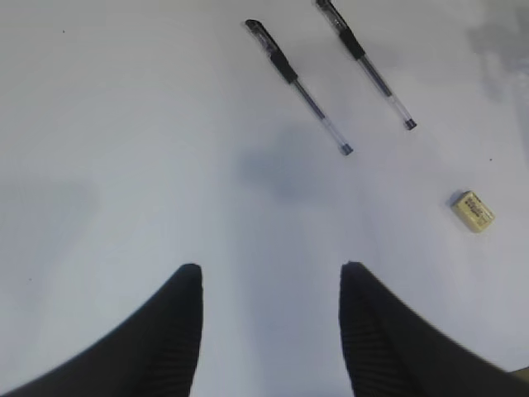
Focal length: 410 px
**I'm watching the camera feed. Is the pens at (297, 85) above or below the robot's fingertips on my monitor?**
Above.

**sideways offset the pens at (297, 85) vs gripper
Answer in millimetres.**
Right: 26 millimetres.

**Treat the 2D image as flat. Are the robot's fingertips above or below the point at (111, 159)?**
Below.

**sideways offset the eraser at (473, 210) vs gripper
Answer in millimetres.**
Right: 183 millimetres.

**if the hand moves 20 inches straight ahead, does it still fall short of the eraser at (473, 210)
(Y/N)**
N.

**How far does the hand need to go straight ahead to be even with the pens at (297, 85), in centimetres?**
27.4 centimetres.

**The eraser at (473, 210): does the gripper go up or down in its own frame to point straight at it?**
Down.

